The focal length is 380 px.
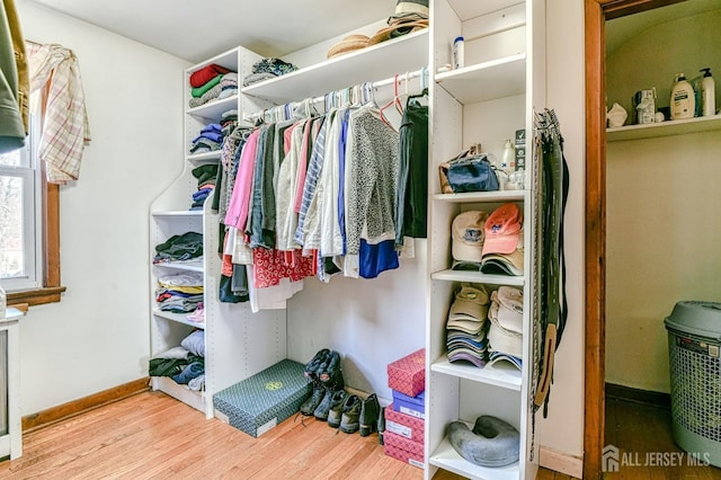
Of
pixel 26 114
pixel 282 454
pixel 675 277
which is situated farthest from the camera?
pixel 675 277

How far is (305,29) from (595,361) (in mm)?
2291

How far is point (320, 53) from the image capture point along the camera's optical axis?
241cm

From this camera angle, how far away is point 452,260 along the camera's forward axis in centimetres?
168

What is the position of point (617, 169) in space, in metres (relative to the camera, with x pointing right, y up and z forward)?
(1.61, 0.44, 2.36)

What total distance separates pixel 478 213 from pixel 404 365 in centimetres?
82

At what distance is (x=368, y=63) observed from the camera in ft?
6.28

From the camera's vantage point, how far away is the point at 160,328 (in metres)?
2.57

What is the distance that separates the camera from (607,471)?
1648mm

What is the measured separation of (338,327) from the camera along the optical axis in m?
2.39

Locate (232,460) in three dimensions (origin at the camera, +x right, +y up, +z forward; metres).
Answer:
(-0.60, -1.03, 1.78)

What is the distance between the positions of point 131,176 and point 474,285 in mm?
2207

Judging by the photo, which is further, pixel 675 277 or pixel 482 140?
pixel 675 277

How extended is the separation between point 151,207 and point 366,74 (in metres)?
1.64

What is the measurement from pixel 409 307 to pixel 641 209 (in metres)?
1.56

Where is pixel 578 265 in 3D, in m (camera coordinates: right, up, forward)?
(0.92, -0.11, 1.60)

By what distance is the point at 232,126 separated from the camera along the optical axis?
219 cm

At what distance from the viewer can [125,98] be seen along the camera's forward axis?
2.39 m

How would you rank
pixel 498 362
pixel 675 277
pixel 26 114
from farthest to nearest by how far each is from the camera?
pixel 675 277, pixel 498 362, pixel 26 114

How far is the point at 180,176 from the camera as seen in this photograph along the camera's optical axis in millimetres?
2656

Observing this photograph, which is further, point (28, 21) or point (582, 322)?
point (28, 21)

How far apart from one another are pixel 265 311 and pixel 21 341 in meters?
1.26

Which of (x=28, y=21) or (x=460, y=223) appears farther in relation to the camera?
(x=28, y=21)
